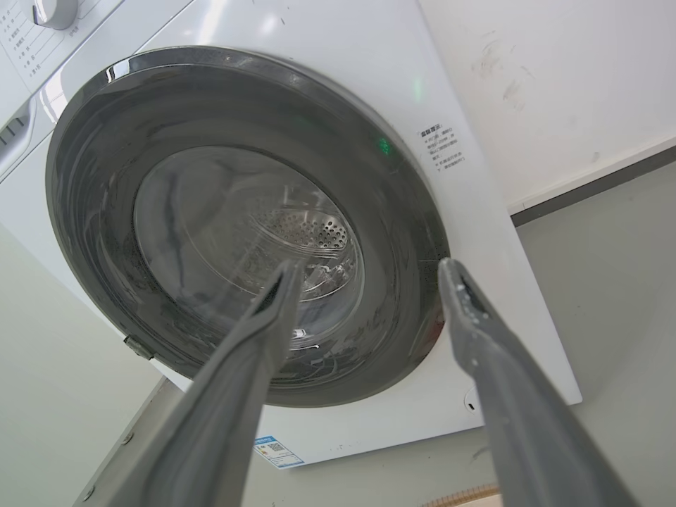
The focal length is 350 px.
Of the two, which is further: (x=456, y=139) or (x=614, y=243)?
(x=614, y=243)

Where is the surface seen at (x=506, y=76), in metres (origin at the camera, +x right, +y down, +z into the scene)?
(0.409, -0.433, 0.809)

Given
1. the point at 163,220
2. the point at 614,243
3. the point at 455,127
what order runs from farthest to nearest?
1. the point at 614,243
2. the point at 163,220
3. the point at 455,127

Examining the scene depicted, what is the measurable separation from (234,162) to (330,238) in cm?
15.8

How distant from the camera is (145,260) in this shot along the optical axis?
0.51 metres

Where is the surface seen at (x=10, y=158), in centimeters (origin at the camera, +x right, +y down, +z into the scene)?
(-42.0, -12.2, 46.0)

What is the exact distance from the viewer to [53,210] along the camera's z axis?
447 millimetres

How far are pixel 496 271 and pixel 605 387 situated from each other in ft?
1.12

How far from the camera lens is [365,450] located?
702mm

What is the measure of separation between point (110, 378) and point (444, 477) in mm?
1210

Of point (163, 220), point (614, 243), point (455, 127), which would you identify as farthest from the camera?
point (614, 243)

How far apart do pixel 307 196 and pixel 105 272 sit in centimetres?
30.0

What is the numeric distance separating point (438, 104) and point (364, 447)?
649 millimetres

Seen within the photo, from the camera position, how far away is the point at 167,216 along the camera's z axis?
484 mm

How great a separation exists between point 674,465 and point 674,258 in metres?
0.42

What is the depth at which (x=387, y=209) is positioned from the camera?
352 millimetres

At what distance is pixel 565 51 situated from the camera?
75.2 centimetres

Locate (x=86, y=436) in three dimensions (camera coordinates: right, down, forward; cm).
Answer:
(-82.4, 60.3, 117.7)

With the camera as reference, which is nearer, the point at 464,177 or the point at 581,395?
the point at 464,177

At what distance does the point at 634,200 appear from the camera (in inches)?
32.07

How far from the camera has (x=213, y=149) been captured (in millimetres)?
394

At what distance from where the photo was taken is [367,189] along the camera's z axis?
34.8cm

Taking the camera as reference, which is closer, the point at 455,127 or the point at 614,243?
the point at 455,127
